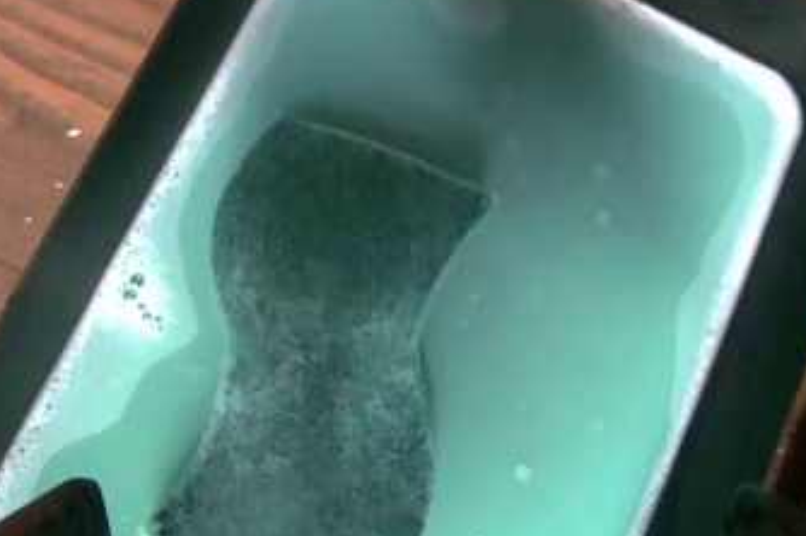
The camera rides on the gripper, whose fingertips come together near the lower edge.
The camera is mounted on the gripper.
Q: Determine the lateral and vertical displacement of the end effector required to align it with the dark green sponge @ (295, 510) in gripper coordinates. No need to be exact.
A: 0.03 m to the left; 0.07 m down.
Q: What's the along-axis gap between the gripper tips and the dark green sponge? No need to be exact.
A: About 0.07 m.
